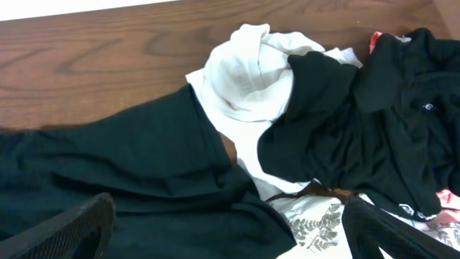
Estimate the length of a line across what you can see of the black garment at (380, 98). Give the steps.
Real size: about 21.4 cm
Opposite edges: (352, 190), (398, 41)
Size in pixels = sqrt((398 - 352)^2 + (190 - 41)^2) = 156 px
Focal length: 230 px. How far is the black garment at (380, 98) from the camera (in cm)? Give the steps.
Distance = focal length * real size / size in pixels = 230 * 21.4 / 156 = 31.6 cm
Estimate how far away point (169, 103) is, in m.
0.36
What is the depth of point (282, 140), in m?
0.29
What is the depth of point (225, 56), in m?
0.33
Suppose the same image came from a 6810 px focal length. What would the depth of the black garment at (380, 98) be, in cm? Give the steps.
Distance = focal length * real size / size in pixels = 6810 * 21.4 / 156 = 934.2 cm
